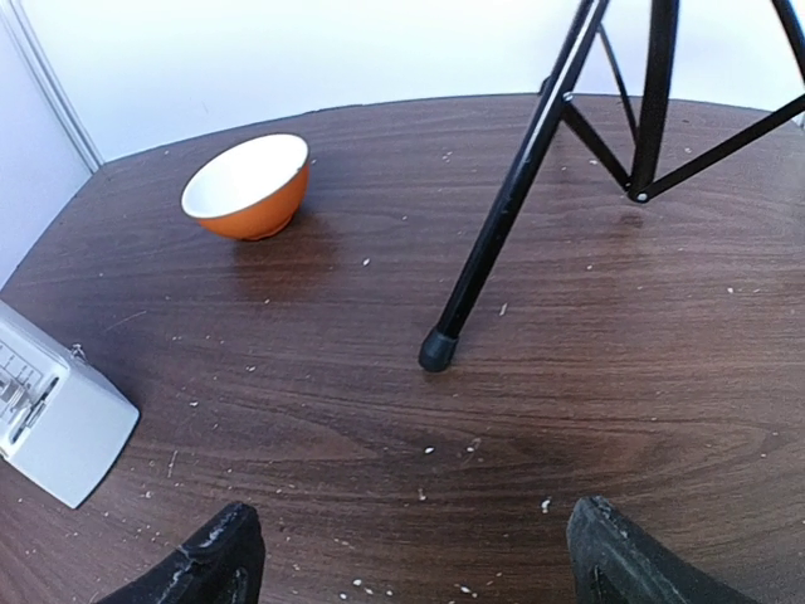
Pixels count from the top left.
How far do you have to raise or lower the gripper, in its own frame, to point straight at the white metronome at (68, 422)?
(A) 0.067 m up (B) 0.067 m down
(B)
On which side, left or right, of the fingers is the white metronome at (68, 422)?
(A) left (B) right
(A)
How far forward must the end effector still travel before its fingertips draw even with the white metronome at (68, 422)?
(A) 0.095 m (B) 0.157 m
(A)
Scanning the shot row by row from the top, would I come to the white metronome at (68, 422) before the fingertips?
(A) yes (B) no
(A)
